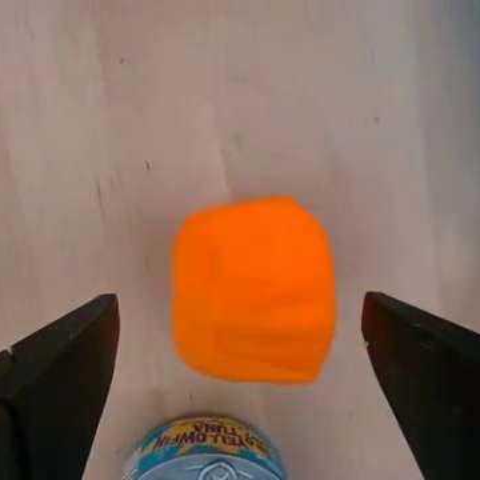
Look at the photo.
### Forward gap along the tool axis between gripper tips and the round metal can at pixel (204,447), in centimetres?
4.6 cm

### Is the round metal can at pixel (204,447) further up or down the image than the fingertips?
Down

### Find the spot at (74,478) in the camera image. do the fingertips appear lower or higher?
Higher

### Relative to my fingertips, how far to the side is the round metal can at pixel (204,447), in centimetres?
Left: 1.1 cm

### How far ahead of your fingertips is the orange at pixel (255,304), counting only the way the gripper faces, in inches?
1.3 in

